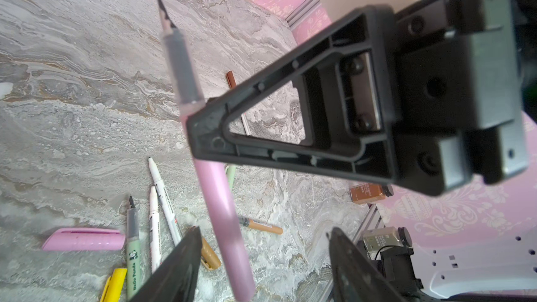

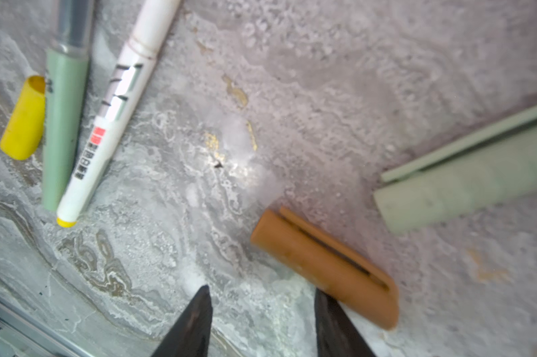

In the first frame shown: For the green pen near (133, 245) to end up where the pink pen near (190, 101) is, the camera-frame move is 10.6 cm to the right, 12.6 cm up and 13.0 cm back.
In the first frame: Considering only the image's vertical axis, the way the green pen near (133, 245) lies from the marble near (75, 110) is down.
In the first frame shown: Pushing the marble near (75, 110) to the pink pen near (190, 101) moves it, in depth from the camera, closer
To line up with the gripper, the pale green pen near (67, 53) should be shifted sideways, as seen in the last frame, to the right.
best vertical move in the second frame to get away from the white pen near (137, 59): down
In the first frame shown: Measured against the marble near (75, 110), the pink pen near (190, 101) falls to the right in the image.
